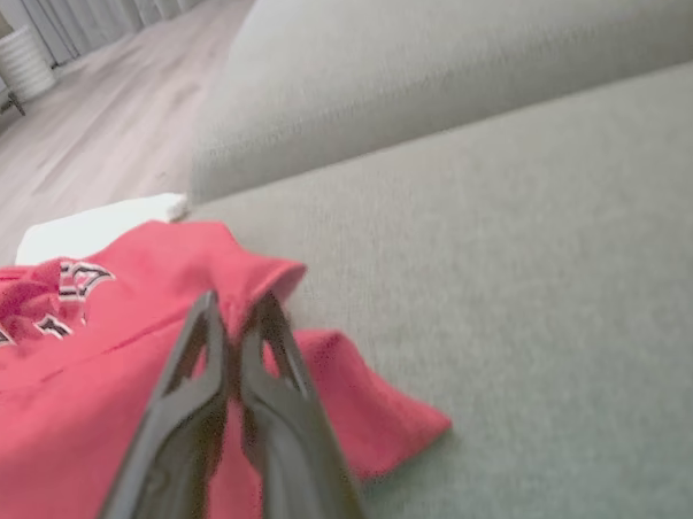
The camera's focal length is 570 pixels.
Operator: Estimate the camera's range to the spot at pixel <63, 16>. Answer in inches. No need to be exact. Reply in plain English.
Robot: It's about 139 inches away.
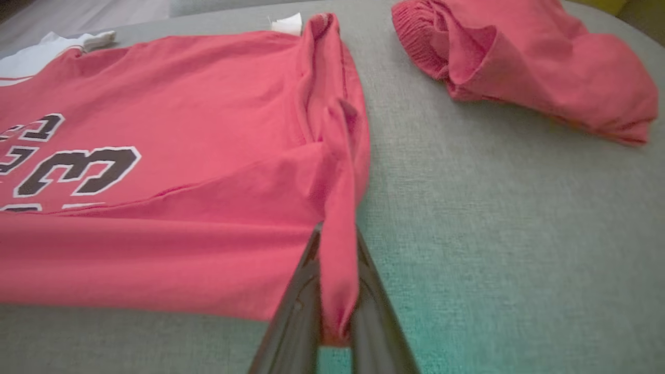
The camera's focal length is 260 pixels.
Operator: Estimate the camera's range to the spot at pixel <128, 112>. Answer in inches. No need to be exact. Reply in plain English.
Robot: It's about 7 inches away.
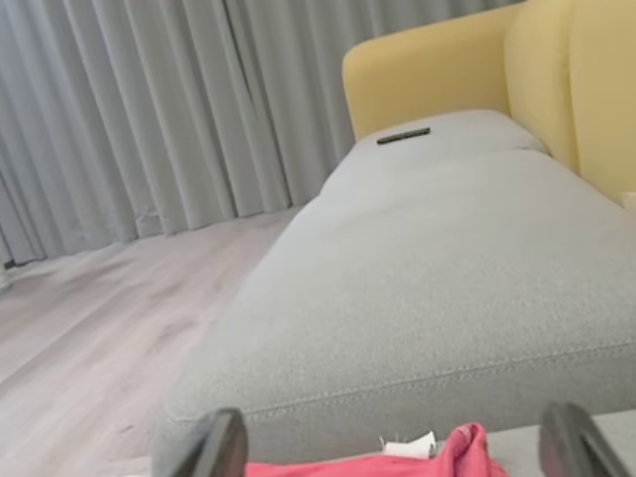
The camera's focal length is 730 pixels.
Operator: Estimate the camera's range to the spot at pixel <151, 111>. Answer in inches. No need to be exact. Reply in plain English.
Robot: It's about 154 inches away.
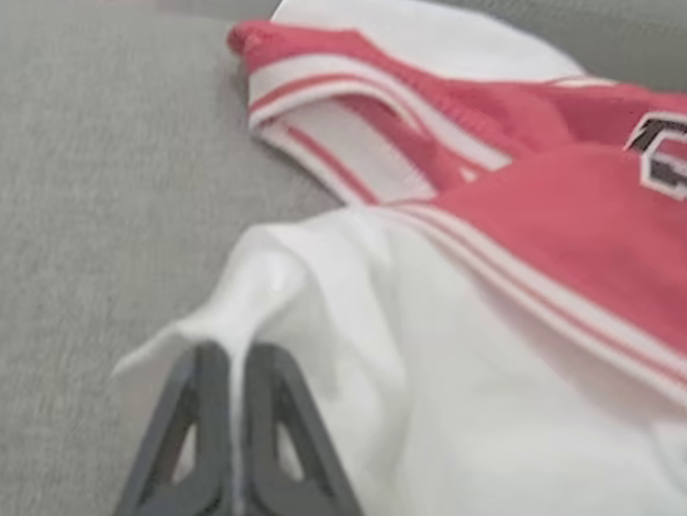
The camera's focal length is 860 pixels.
Operator: Estimate the camera's range to the spot at pixel <275, 84>. Answer in inches. No need to be exact. Reply in plain English.
Robot: It's about 11 inches away.
